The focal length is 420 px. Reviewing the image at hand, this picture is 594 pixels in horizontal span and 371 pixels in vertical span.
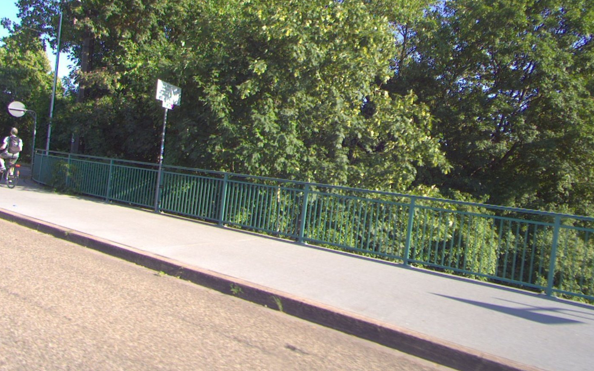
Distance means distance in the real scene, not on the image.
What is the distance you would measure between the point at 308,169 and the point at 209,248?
4289mm

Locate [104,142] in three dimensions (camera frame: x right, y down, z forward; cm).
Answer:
(-710, -153, 1585)

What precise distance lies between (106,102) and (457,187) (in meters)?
17.6

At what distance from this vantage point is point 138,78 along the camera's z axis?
1584 cm

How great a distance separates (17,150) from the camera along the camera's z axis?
13718 millimetres

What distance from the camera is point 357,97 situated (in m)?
11.5

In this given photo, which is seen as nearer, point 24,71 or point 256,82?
point 256,82

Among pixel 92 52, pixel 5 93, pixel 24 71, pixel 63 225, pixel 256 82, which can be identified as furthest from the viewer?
pixel 5 93

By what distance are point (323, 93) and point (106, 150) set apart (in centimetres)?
960

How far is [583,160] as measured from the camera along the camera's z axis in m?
22.3

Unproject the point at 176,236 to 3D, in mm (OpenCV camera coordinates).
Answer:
(-2415, 980, 8547)

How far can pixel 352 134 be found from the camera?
482 inches

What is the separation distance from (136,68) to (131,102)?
1231 mm

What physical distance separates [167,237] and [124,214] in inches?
135

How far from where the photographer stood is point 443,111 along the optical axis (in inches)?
895

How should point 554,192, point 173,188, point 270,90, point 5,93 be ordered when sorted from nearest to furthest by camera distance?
point 270,90 < point 173,188 < point 554,192 < point 5,93

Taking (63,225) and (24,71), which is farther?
(24,71)

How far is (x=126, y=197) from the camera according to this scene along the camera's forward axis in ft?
50.9

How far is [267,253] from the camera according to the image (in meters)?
7.72

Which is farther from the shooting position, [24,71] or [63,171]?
[24,71]

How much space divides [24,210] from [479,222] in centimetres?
1709

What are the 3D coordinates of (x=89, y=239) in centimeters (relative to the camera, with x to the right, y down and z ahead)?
(-356, 89, 737)

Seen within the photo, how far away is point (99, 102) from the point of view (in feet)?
51.8
